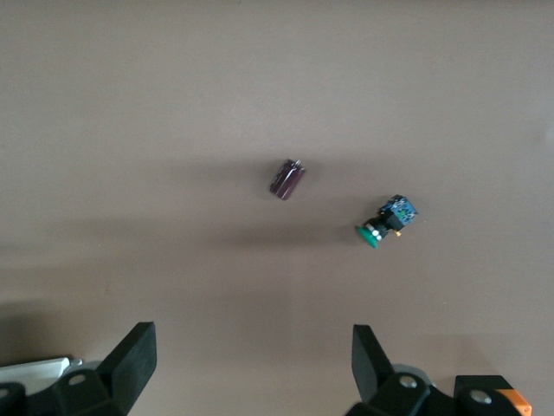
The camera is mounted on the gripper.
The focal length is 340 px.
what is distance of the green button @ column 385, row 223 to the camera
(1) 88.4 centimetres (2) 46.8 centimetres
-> (2)
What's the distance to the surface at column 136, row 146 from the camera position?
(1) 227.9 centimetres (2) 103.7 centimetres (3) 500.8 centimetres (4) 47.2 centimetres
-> (4)
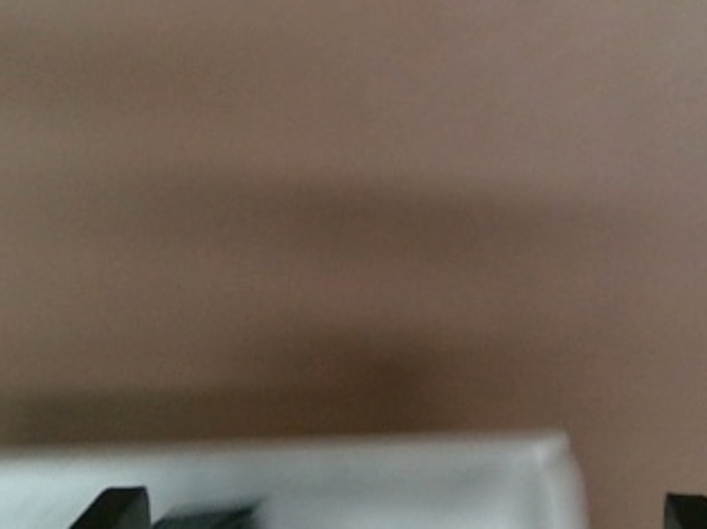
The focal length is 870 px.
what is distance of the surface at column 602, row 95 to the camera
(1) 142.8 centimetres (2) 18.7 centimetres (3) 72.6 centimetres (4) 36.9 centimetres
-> (4)
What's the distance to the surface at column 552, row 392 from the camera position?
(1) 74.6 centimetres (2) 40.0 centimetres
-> (2)
